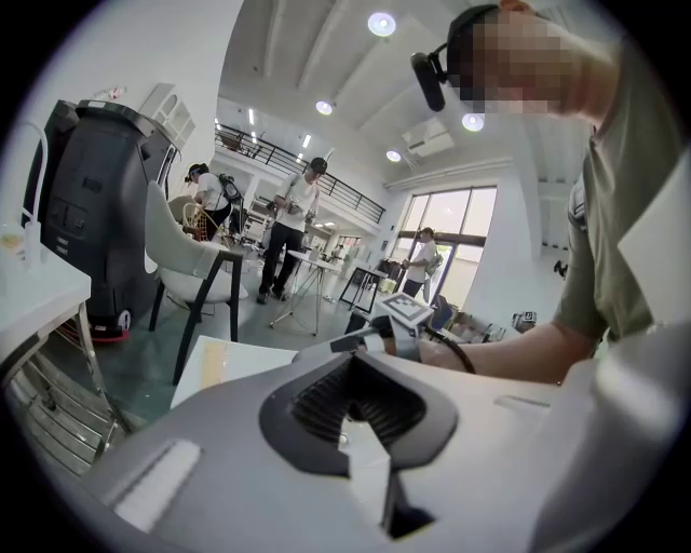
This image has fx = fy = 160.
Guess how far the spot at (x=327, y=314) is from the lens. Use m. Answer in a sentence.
The camera sees the spot at (x=327, y=314) at a depth of 2.11 m.
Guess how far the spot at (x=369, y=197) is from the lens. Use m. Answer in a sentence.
The camera sees the spot at (x=369, y=197) at a depth of 5.98 m.
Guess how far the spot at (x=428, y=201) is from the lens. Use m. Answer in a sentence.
The camera sees the spot at (x=428, y=201) at a depth of 5.07 m.
